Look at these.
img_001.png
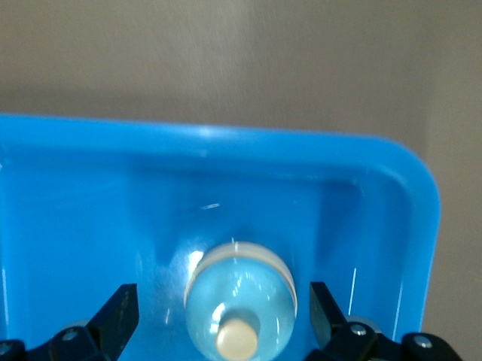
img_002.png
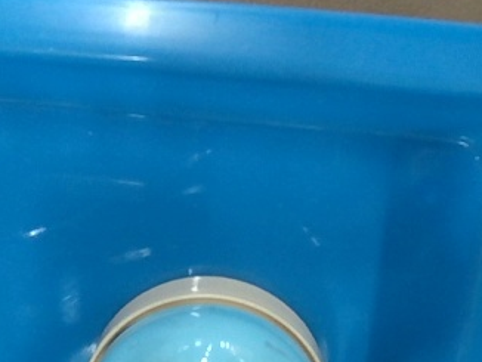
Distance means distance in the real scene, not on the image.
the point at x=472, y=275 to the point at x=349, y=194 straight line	4 cm
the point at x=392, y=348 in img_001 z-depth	10 cm
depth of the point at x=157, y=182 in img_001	17 cm
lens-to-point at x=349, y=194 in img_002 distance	15 cm
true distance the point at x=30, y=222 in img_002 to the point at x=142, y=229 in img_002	3 cm
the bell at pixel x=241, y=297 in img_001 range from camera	14 cm
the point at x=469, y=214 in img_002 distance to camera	15 cm
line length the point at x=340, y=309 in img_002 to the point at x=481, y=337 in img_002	4 cm
